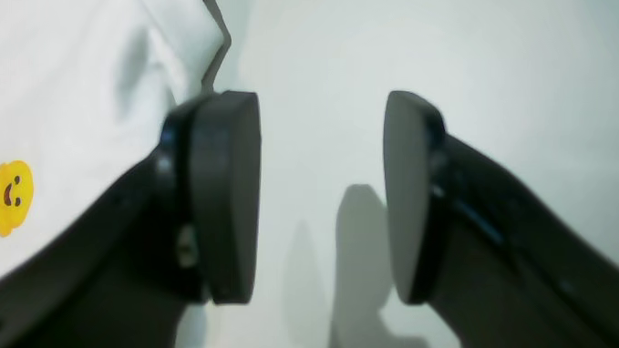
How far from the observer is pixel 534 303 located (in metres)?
0.062

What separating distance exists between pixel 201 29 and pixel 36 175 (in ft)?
0.345

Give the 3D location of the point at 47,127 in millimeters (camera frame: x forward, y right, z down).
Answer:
(233, -117, -21)

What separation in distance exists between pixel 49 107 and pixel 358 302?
0.533 feet

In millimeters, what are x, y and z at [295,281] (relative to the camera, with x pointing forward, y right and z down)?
(195, -5, 41)

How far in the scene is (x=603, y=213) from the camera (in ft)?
0.527

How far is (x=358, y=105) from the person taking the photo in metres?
0.189

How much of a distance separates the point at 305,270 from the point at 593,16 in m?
0.138

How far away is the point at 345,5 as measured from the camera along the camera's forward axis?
0.192m

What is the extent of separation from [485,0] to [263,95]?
92 mm

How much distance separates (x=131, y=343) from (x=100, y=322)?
0.035 ft

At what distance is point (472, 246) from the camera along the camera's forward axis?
7.6cm

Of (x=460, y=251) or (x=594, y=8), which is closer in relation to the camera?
(x=460, y=251)

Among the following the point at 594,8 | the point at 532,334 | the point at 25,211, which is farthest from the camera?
the point at 25,211

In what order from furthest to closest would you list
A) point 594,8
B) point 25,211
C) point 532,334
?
point 25,211 → point 594,8 → point 532,334

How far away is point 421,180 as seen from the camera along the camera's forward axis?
8.6 cm

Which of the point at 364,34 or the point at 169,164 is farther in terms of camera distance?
the point at 364,34

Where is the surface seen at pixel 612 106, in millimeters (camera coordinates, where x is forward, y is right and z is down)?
(161, 103, -23)

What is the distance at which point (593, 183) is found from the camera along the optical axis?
6.38 inches

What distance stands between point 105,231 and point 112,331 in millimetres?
14

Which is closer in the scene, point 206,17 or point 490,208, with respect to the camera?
point 490,208

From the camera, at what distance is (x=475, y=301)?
0.078 meters

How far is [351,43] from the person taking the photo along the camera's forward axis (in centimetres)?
19.1
